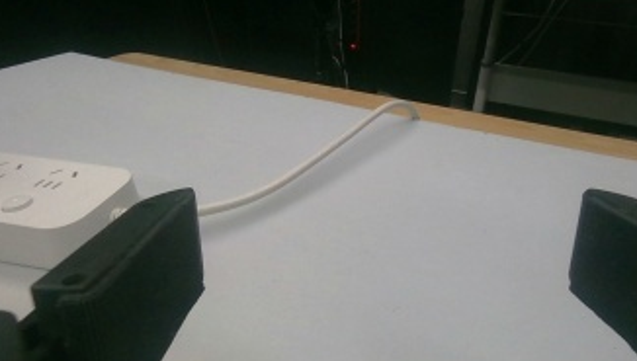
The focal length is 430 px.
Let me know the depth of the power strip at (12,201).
The camera is 24.4 cm from the power strip at (12,201).
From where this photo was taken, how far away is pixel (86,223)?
Approximately 23.5 cm.
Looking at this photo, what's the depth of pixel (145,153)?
About 36.5 cm.
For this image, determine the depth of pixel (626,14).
Its depth is about 153.9 cm.
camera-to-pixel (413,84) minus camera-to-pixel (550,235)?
By about 172.7 cm.
